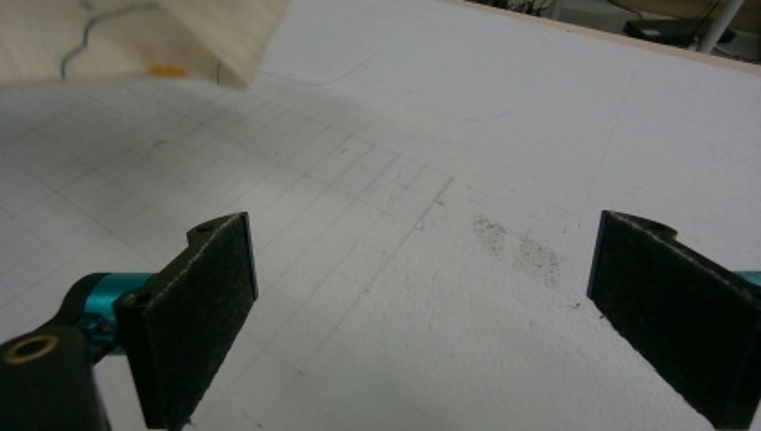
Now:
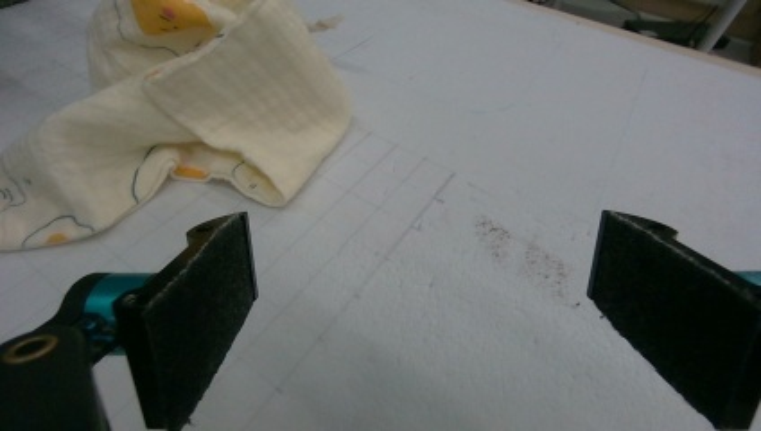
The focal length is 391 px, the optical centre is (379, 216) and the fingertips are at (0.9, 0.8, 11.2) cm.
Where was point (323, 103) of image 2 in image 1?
[329, 121]
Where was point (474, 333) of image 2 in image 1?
[474, 319]
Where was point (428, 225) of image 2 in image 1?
[429, 225]
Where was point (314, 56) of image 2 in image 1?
[319, 78]
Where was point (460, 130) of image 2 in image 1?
[457, 137]
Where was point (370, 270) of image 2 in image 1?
[378, 267]
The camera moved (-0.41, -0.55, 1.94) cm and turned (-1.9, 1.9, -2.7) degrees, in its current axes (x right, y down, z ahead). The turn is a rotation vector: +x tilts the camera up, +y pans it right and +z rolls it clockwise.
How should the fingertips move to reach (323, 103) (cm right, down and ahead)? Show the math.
Match in image 1: (329, 121)
Lens distortion: small
Without the rotation = (329, 121) rotated by (1.9, -1.9, 2.7) degrees = (320, 104)
Disparity in x = 320 - 323 = -3 px, too small to triangulate
Depth by eye: about 22.2 cm
Right of the camera = (x - centre x) * depth / focal length = (323 - 379) * 22.2 / 391 = -3.2 cm
Down from the camera = (y - centre y) * depth / focal length = (103 - 216) * 22.2 / 391 = -6.4 cm
Offset = (right, down, depth) - fingertips = (-3.2, -6.4, 22.2) - (0.9, 0.8, 11.2) = (-4.1, -7.2, 11.0) cm
Between the fingers? no
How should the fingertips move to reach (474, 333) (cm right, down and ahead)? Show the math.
Match in image 1: (474, 319)
Lens distortion: small
Without the rotation = (474, 319) rotated by (1.9, -1.9, 2.7) degrees = (455, 309)
Disparity in y = 309 - 333 = -24 px
Pixels from centre = 309 - 216 = 93 px
Depth = (focal length * move down - pixels from centre * move ahead) / disparity = (391 * (-0.55) - 93 * 1.94) / (-24) = (-215.05 - 180.42) / (-24) = -395.47 / (-24) = 16.5 cm
Right of the camera = (x - centre x) * depth / focal length = (474 - 379) * 16.5 / 391 = 4.0 cm
Down from the camera = (y - centre y) * depth / focal length = (333 - 216) * 16.5 / 391 = 4.9 cm
Offset = (right, down, depth) - fingertips = (4.0, 4.9, 16.5) - (0.9, 0.8, 11.2) = (3.1, 4.1, 5.3) cm
Between the fingers? no
